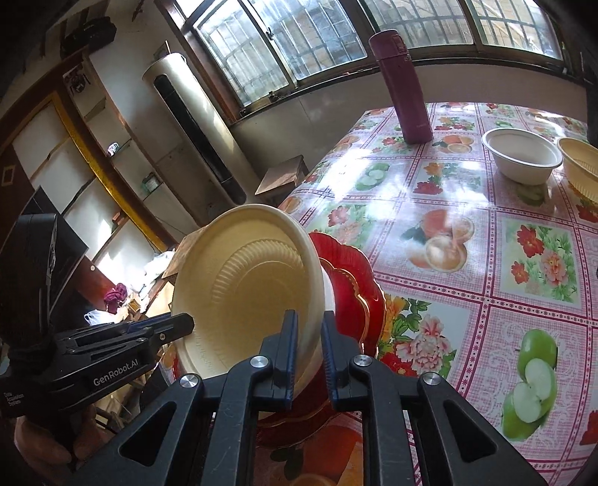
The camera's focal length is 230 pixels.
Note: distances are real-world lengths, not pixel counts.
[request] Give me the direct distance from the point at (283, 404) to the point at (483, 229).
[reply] 24.3 cm.
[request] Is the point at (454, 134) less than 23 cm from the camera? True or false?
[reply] False.
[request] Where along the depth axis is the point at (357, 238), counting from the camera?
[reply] 26.3 cm.
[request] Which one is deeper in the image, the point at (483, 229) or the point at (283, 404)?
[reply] The point at (483, 229).
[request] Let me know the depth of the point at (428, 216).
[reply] 23.6 cm.
